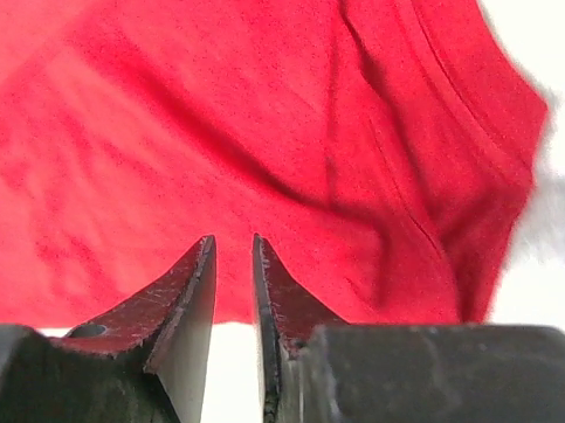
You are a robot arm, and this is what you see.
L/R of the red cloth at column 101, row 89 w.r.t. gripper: Left.
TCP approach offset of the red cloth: 3.9 inches.
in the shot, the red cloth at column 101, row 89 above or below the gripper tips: Above.
